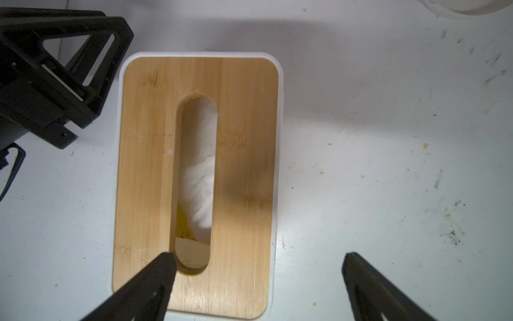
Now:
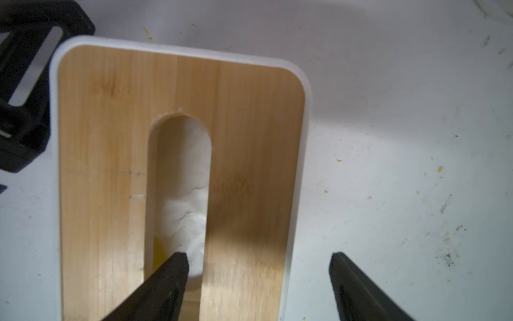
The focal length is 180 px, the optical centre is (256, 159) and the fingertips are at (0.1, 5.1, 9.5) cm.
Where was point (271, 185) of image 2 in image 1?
[258, 138]
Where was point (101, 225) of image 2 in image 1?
[144, 173]
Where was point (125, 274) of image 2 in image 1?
[156, 213]
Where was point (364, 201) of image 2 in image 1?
[358, 181]
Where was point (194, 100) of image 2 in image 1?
[206, 84]
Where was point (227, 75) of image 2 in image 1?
[226, 66]
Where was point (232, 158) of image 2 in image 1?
[230, 121]
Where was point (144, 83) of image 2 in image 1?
[172, 76]
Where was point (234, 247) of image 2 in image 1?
[234, 188]
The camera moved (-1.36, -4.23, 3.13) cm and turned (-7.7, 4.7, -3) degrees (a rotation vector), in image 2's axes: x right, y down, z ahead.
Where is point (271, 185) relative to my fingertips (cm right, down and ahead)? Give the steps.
Match in image 1: (258, 138)
Lens distortion: small
Without the rotation = (258, 138) rotated by (7.7, -4.7, 3) degrees = (245, 113)
Disparity in y = 113 - 185 = -72 px
Pixels from centre = 113 - 159 = -46 px
Depth = (focal length * move down - pixels from centre * move ahead) / disparity = (180 * (-4.23) - (-46) * 3.13) / (-72) = (-761.4 - (-143.98)) / (-72) = -617.42 / (-72) = 8.6 cm
Right of the camera = (x - centre x) * depth / focal length = (271 - 256) * 8.6 / 180 = 0.7 cm
Down from the camera = (y - centre y) * depth / focal length = (185 - 159) * 8.6 / 180 = 1.2 cm
Offset = (right, down, depth) - fingertips = (0.7, 1.2, 8.6) - (0.1, 5.1, 9.5) = (0.6, -3.9, -0.9) cm
If I closed now, would that point be between the fingertips? no
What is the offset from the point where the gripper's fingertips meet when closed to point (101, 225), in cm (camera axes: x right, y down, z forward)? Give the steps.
Match in image 1: (144, 173)
Lens distortion: small
Without the rotation = (144, 173) rotated by (7.7, -4.7, 3) degrees = (122, 142)
Disparity in y = 142 - 225 = -83 px
Pixels from centre = 142 - 159 = -17 px
Depth = (focal length * move down - pixels from centre * move ahead) / disparity = (180 * (-4.23) - (-17) * 3.13) / (-83) = (-761.4 - (-53.21)) / (-83) = -708.19 / (-83) = 8.5 cm
Right of the camera ≈ -7.3 cm
Down from the camera ≈ 2.9 cm
Offset = (right, down, depth) - fingertips = (-7.3, 2.9, 8.5) - (0.1, 5.1, 9.5) = (-7.4, -2.2, -1.0) cm
If I closed now, would that point be between the fingertips? no
